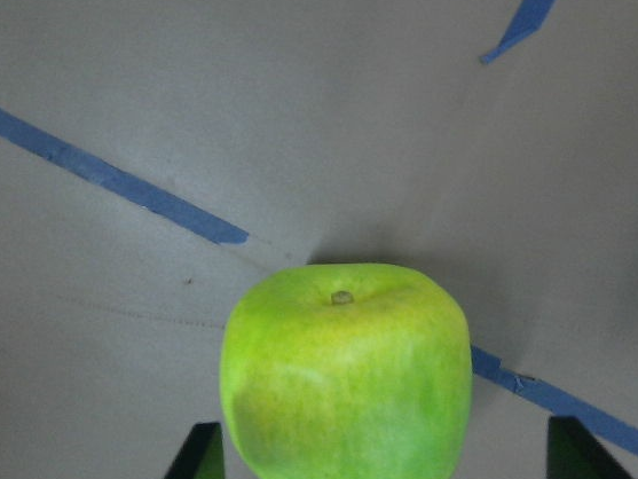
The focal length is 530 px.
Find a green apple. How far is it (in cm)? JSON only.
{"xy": [346, 376], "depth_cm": 14.0}
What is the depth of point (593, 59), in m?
0.18
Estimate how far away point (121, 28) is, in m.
0.20
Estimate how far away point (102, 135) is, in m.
0.21
